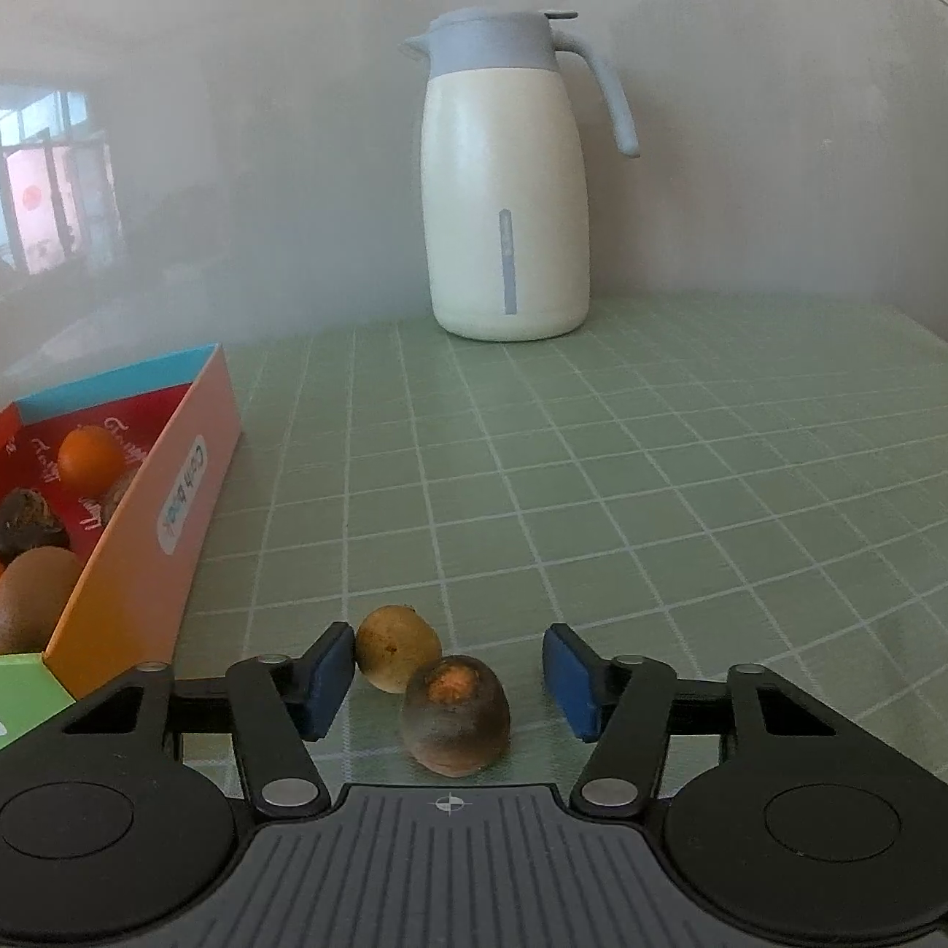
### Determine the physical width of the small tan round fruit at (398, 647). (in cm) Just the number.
2.3

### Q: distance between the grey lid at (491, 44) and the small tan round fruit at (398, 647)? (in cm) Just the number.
38.3

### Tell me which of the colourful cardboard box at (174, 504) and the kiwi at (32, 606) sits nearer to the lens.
kiwi

